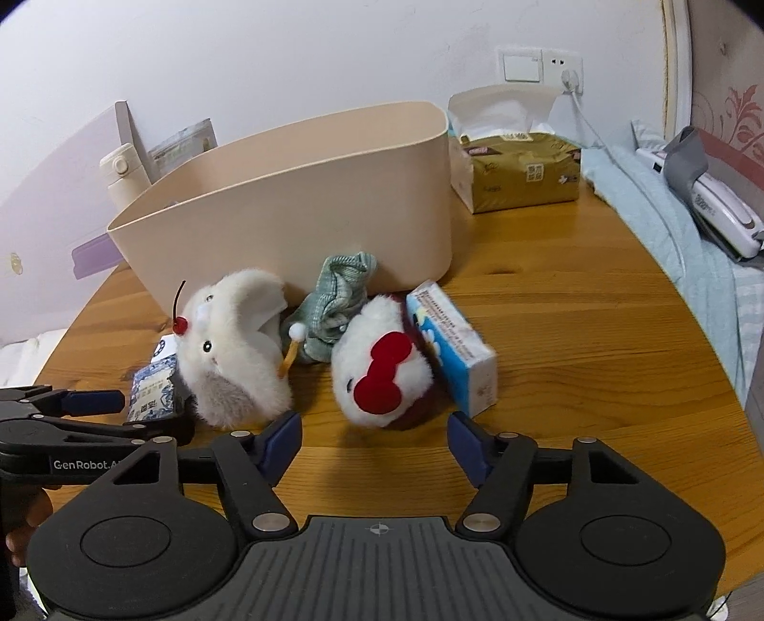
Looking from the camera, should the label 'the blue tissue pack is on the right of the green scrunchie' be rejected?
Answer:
no
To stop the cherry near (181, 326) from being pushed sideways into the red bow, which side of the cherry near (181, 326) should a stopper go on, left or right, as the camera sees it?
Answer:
right
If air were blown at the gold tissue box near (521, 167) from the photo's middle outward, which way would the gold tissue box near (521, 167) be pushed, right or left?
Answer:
right
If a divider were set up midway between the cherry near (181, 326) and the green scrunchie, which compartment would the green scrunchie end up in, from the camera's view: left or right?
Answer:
right
